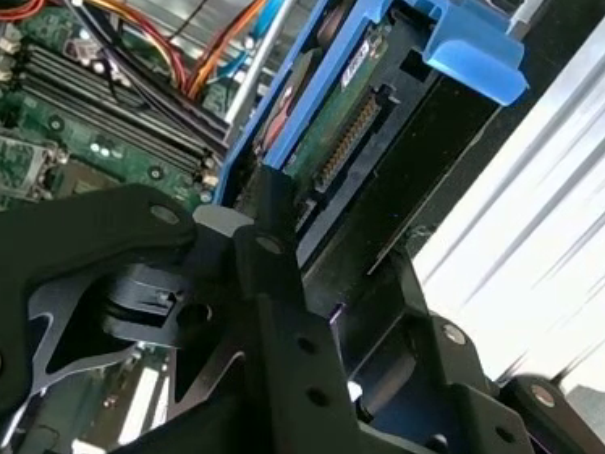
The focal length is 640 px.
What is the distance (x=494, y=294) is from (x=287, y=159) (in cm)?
39.3

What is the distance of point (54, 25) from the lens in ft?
1.33

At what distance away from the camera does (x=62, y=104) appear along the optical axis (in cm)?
42.6

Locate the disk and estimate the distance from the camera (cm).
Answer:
(335,102), 14.4 cm

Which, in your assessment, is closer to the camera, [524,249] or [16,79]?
[16,79]

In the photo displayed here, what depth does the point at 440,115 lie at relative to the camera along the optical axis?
129 millimetres

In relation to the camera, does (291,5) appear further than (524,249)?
No

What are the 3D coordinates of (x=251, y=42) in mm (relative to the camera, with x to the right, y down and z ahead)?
(-27, -97, 345)

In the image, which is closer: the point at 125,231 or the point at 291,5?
the point at 125,231

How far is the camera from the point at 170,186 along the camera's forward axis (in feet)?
1.50

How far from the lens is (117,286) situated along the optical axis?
0.10 m

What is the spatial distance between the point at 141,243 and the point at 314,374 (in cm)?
3.5

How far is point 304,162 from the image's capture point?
14.9 centimetres

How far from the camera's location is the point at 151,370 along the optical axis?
52.8cm

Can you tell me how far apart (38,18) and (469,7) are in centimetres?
35.2

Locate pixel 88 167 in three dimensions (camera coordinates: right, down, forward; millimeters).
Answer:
(-152, -42, 450)

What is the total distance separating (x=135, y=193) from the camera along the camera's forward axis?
0.11 m

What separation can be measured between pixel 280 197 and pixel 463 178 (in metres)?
0.15
